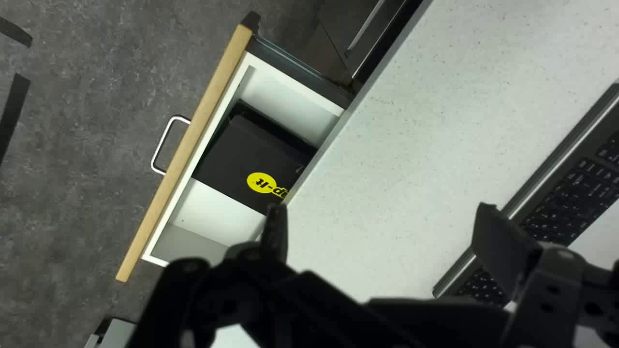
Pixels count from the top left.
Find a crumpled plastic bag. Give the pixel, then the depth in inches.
no crumpled plastic bag in view

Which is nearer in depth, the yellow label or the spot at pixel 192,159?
the spot at pixel 192,159

